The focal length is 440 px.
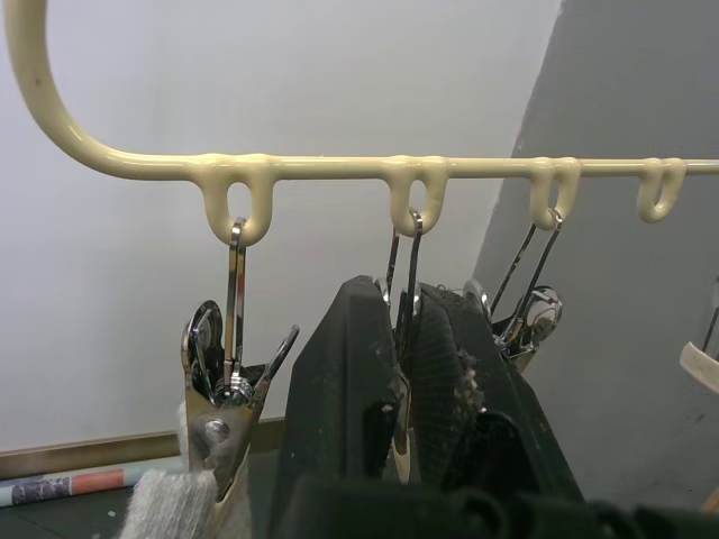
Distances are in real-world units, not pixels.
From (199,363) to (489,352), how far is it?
103 millimetres

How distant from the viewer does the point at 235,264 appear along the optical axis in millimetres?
139

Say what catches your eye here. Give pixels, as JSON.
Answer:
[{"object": "clip", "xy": [401, 336]}]

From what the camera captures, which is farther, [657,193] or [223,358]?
[657,193]

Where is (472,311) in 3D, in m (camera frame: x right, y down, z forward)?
(0.020, 0.008, 0.081)

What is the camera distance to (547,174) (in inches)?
6.11

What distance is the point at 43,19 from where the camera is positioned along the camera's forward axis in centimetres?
6.5

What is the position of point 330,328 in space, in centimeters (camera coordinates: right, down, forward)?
(-0.5, 1.1, 7.9)

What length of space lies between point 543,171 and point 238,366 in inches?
4.78

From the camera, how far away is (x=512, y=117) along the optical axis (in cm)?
88.6

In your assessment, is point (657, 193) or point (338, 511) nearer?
point (338, 511)

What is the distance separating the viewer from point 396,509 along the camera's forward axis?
0.157 ft

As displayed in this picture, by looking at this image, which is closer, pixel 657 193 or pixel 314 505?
pixel 314 505

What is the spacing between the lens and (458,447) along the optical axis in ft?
0.21

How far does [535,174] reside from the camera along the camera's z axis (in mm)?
155

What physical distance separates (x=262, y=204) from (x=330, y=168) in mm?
26

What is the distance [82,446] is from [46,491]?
0.10 meters

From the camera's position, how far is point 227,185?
0.343 ft
